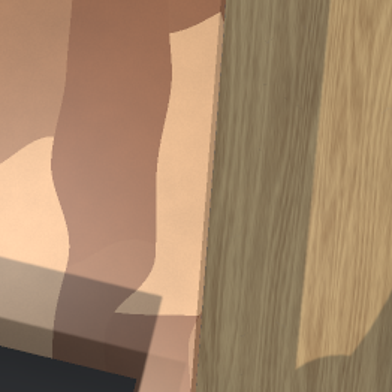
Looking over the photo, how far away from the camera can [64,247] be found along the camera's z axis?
0.36 metres

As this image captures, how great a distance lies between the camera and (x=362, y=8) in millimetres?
1023

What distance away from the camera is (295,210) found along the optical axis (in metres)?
1.07

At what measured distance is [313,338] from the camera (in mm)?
1100

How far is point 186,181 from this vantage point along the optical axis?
352 millimetres

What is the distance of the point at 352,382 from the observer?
43.64 inches
